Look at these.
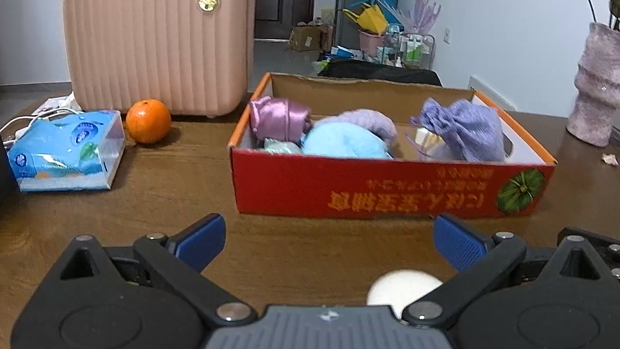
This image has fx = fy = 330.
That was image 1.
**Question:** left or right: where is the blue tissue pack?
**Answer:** left

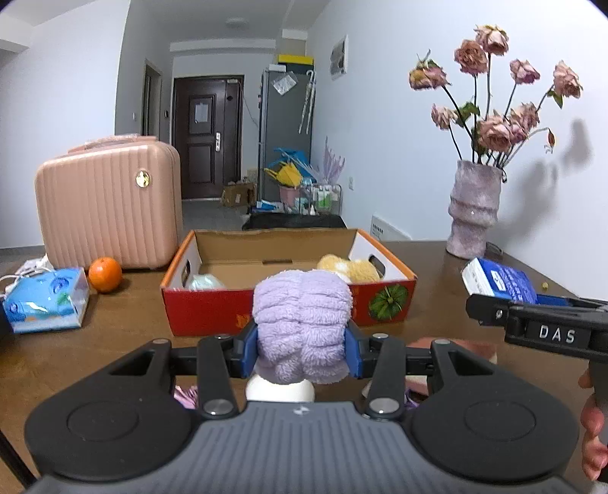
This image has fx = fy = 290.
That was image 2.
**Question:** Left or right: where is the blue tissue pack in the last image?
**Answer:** right

